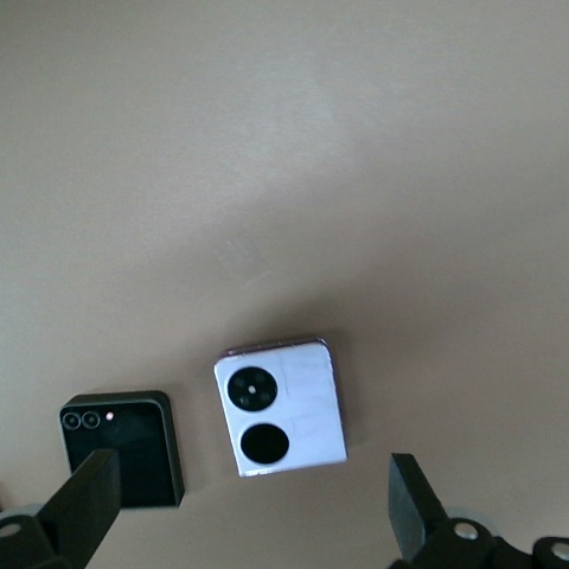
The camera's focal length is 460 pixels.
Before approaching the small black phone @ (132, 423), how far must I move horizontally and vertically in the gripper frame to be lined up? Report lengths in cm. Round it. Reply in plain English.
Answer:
In the tool frame, pointing the fingers straight at the small black phone @ (132, 423) calls for a shift of 9 cm left and 4 cm down.
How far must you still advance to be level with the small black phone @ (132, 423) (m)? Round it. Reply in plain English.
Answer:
The gripper's remaining advance to be level with the small black phone @ (132, 423) is 0.14 m.
